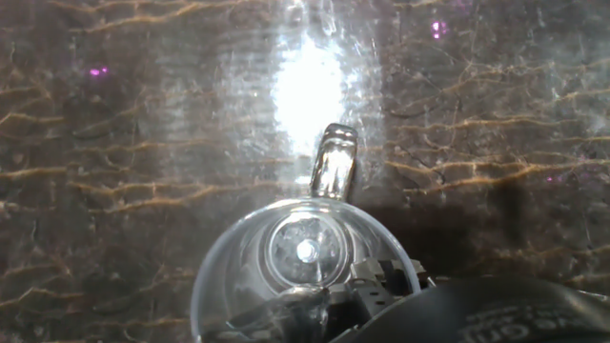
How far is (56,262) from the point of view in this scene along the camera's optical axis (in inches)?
14.17

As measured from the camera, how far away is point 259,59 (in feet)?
1.13

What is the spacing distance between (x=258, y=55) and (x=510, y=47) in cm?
19.7

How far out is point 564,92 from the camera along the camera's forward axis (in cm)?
33.8

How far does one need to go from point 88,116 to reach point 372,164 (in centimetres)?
23.3

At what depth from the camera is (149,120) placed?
35.0 cm

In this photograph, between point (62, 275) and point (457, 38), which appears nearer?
point (457, 38)

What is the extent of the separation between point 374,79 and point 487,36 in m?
0.09

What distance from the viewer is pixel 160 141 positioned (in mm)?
351

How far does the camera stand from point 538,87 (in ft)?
1.11

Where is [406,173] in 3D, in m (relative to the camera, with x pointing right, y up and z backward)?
(0.076, 0.000, -0.346)

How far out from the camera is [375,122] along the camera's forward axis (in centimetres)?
34.5

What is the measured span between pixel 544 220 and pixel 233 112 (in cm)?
26.2

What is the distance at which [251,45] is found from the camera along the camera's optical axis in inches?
13.53

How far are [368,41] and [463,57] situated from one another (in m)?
0.08

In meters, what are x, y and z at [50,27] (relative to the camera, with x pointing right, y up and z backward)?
(-0.209, 0.118, -0.347)

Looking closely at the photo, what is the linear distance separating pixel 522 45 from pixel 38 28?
38.4cm

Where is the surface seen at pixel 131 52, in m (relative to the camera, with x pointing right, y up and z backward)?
(-0.144, 0.097, -0.347)

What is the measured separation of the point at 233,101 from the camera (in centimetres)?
34.7
